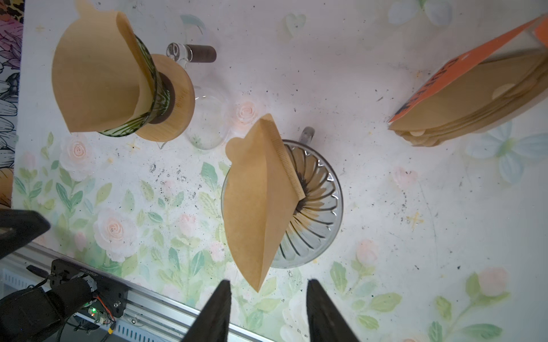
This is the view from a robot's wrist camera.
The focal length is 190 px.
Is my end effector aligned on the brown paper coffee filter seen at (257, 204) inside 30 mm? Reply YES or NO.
YES.
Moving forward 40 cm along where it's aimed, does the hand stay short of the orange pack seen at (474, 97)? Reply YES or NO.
NO.
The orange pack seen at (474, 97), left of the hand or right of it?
Right.
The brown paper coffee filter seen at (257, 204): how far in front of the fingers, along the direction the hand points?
0.050 m.
